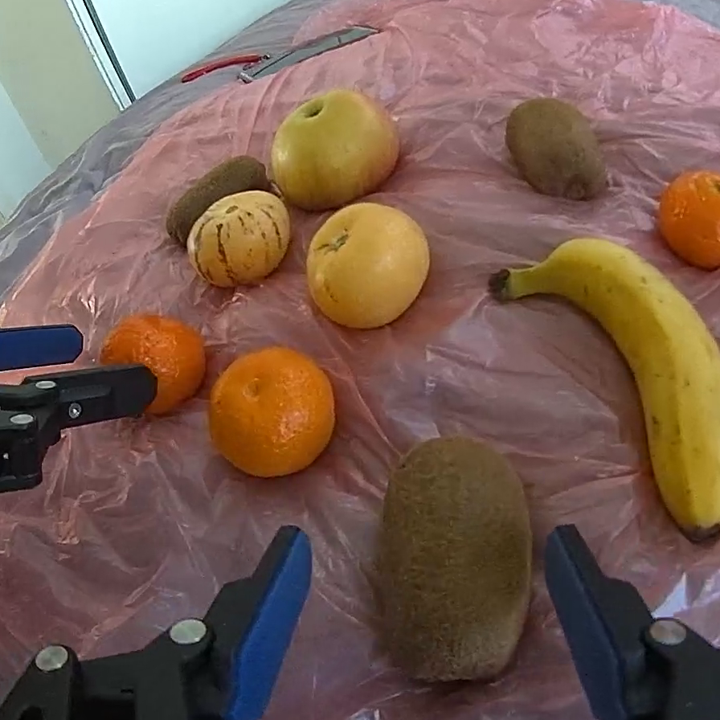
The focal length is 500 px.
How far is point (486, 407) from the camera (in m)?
0.16
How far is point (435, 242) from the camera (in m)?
0.20
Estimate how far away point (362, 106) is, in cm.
22.1
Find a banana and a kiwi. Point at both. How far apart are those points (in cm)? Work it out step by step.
Banana: at (672, 354), depth ≈ 14.2 cm
Kiwi: at (452, 557), depth ≈ 12.3 cm
Difference across the image ≈ 8.9 cm
Depth difference = 14.2 - 12.3 = 1.9 cm
Total distance = √(difference across the image² + depth difference²) = √(8.9² + 1.9²) = 9.1 cm
